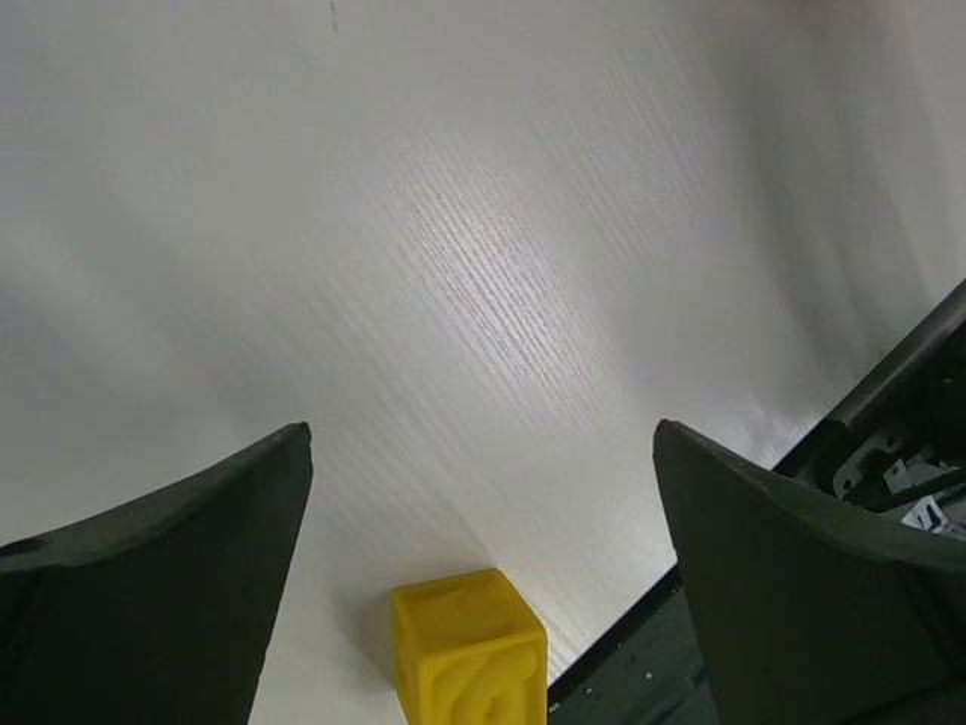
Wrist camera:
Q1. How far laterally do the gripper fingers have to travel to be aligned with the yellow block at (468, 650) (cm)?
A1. left 0.6 centimetres

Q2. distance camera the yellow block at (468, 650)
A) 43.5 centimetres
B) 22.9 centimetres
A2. B

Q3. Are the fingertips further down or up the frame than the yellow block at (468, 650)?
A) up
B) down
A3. A

